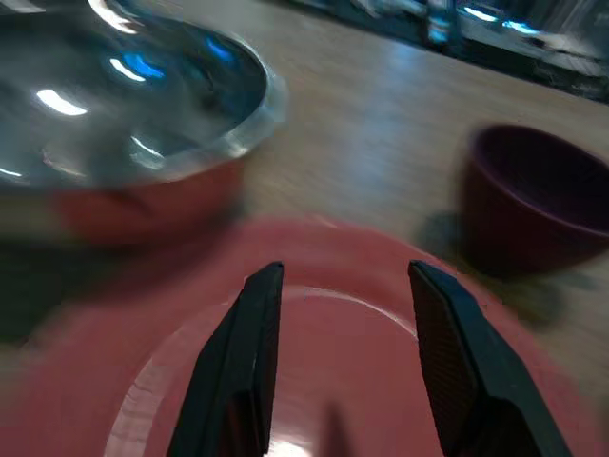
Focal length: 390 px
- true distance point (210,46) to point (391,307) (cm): 16.9
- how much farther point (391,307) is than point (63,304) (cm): 3.1
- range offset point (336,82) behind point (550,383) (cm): 22.0
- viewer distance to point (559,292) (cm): 22.2
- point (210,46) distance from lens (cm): 21.7
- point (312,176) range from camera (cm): 25.4
